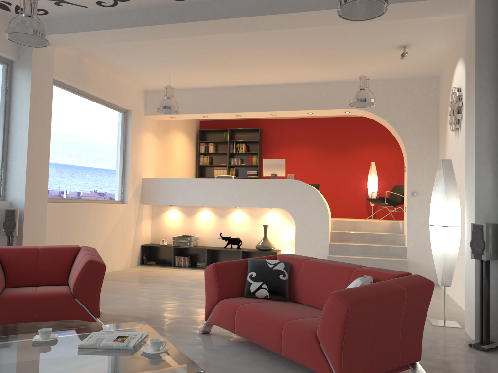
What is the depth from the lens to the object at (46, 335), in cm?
283.5
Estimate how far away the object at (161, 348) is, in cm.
267.3
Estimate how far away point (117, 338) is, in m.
2.805
